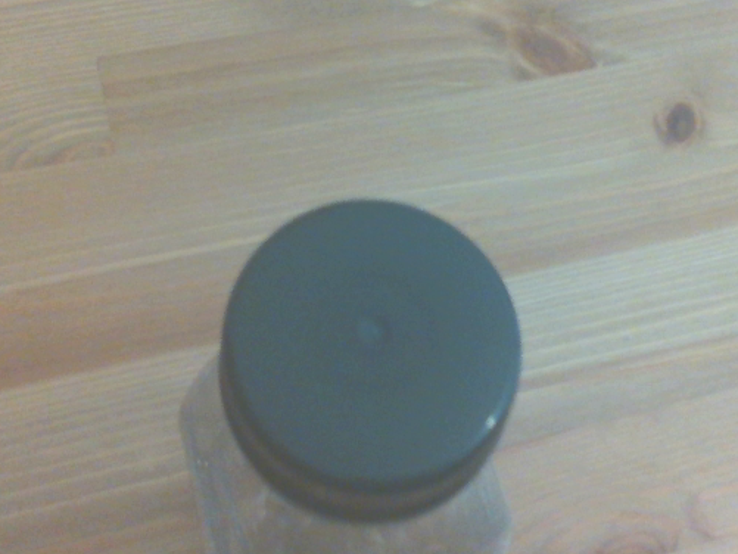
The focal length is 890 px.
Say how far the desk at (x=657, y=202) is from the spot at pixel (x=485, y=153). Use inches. Approximately 2.8 in.
